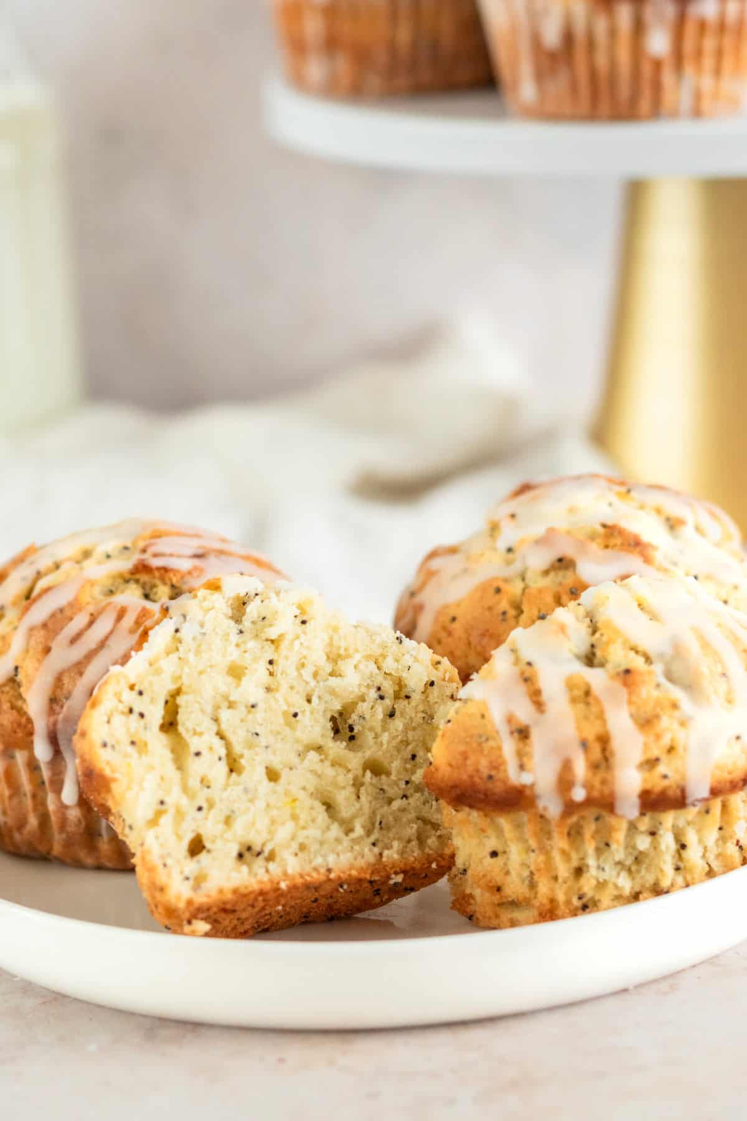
Q: need width of the muffin cut in half located at 270,762
(in centimeters) Number only.
A: 7
Q: How far away does the muffin cut in half located at 270,762 sit from the point where this was shot? (in centimeters) Number only.
A: 44
